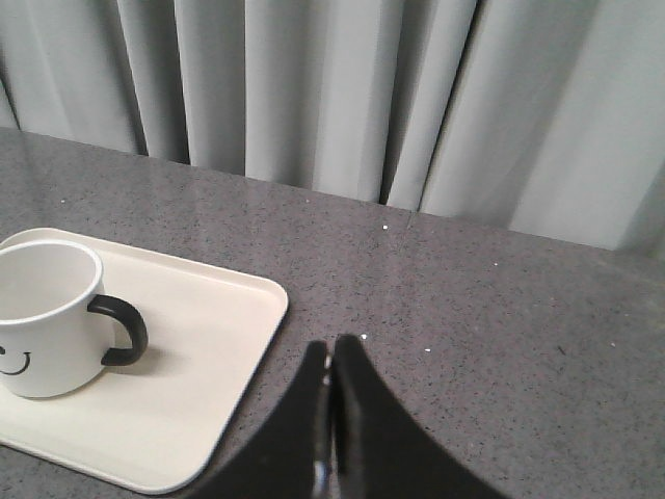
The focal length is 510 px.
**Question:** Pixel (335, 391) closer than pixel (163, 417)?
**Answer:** Yes

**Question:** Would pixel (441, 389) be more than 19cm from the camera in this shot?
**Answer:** Yes

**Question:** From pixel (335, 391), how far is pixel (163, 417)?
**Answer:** ~33.4cm

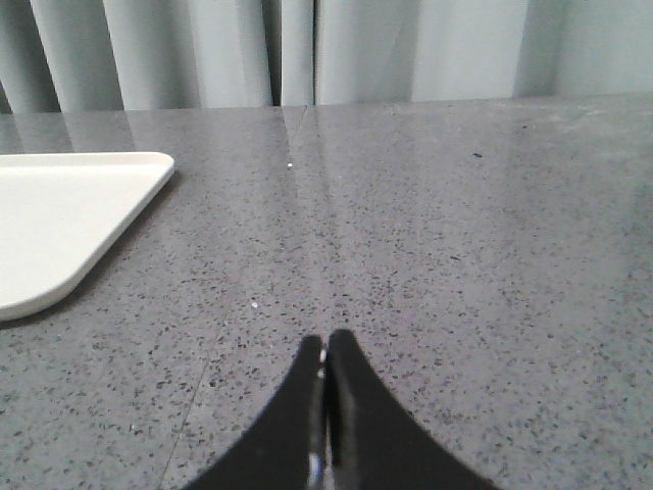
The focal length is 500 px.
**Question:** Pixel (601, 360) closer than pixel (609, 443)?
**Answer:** No

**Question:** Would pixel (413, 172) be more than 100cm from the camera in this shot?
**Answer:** No

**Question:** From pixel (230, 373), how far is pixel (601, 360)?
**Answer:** ~15.7cm

